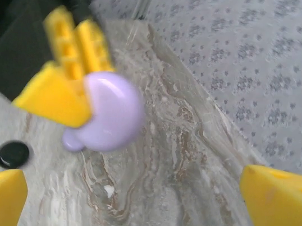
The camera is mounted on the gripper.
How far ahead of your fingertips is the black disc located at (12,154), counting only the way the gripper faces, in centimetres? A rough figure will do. 21 centimetres.
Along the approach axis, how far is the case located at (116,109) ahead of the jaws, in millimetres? Close to 38 millimetres.
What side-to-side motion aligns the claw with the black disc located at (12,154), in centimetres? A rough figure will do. 19 centimetres to the left.
